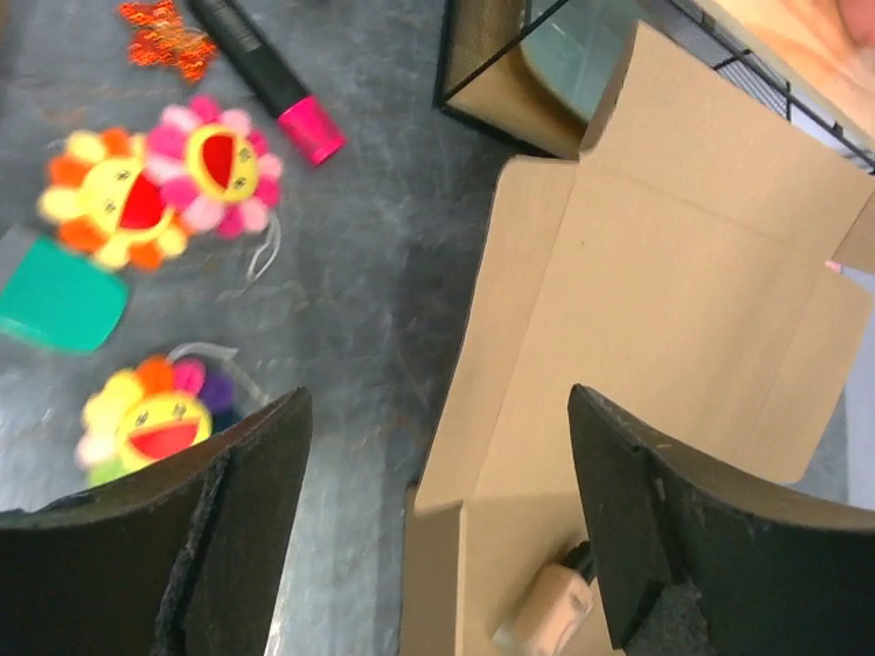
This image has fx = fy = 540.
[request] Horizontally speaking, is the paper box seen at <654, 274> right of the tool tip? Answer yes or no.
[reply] Yes.
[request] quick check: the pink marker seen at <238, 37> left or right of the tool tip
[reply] Left, no doubt.
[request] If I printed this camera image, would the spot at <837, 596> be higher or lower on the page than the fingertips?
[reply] The spot at <837, 596> is lower in the camera image.
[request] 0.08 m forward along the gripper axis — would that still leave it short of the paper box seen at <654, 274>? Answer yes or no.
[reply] Yes.
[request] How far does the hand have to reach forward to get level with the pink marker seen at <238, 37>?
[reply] I'd say 22.4 cm.
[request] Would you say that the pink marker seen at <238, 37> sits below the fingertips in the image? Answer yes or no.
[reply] No.
